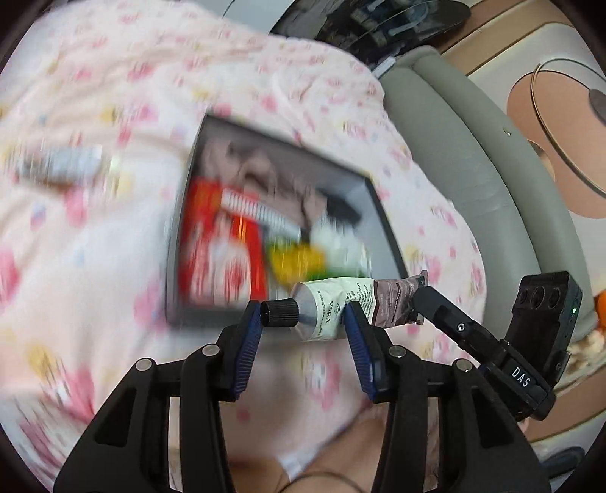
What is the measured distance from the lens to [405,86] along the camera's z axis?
0.884 m

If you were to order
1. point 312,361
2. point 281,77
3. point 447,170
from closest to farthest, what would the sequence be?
point 312,361
point 281,77
point 447,170

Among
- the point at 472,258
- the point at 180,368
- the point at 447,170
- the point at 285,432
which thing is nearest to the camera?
the point at 180,368

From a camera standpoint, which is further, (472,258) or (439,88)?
(439,88)

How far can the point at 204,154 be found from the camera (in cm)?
27.1

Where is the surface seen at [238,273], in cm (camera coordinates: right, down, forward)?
(-6.4, 2.6, 23.2)

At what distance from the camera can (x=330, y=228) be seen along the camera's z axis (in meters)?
0.360

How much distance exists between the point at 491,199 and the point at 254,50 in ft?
3.176

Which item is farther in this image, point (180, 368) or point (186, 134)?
point (186, 134)

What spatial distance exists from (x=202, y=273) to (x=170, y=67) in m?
0.483

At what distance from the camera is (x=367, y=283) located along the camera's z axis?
137mm

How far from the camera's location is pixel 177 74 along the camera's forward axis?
0.342 m

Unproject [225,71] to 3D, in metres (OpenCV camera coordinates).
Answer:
(-0.191, -0.447, 0.444)

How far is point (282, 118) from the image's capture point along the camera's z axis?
47.5 centimetres

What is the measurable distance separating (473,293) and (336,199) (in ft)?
1.303

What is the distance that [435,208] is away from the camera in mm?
523

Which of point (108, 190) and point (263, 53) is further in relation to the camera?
point (263, 53)

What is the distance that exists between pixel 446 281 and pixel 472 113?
2.640 feet

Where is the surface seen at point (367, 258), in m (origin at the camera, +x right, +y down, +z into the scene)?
(0.108, 0.018, 0.372)

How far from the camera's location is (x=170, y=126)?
292mm

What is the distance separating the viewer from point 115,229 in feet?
0.644

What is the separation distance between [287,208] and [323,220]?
6.8 cm

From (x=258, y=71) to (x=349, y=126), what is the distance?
1.037 ft
